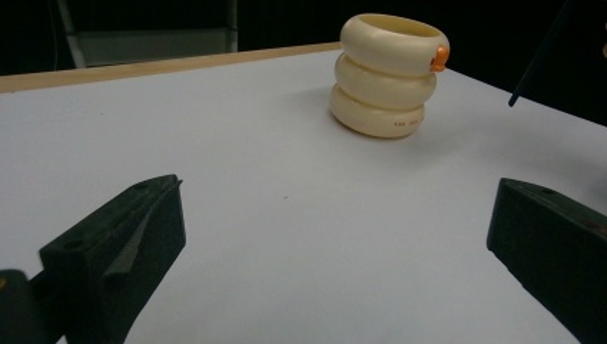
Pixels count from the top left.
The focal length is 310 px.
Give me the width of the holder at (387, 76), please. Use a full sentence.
The holder at (387, 76) is approximately 9.7 centimetres in width.
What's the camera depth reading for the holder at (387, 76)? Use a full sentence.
The z-distance from the camera to the holder at (387, 76) is 28.1 centimetres.
